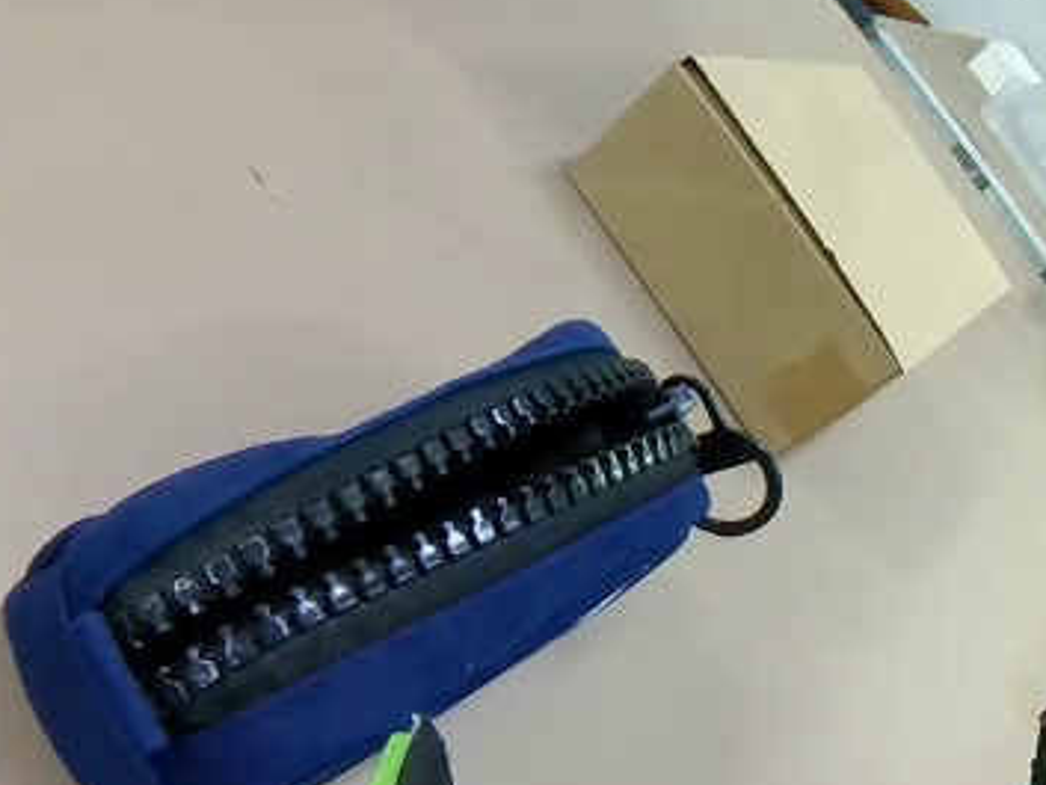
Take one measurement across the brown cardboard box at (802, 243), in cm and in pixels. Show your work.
True span ≈ 17.6 cm
Edge pixels: (679, 67), (894, 375)
Span in pixels = √((894 − 679)² + (375 − 67)²) = 376 px
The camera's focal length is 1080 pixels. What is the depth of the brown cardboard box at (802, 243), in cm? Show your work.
Distance = focal length × true span / span in pixels = 1080 × 17.6 / 376 = 50.6 cm
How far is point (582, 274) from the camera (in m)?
0.50
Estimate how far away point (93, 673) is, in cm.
19.3
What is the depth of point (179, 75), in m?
0.38
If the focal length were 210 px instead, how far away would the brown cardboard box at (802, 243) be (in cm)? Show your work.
Distance = focal length × true span / span in pixels = 210 × 17.6 / 376 = 9.8 cm
